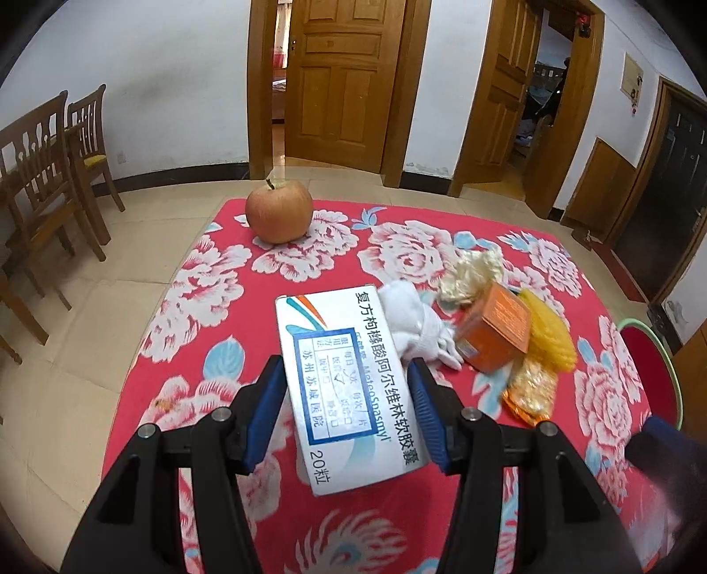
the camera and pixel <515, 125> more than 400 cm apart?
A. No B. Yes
A
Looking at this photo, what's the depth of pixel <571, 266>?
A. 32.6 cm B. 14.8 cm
A
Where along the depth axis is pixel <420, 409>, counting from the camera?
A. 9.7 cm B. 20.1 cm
A
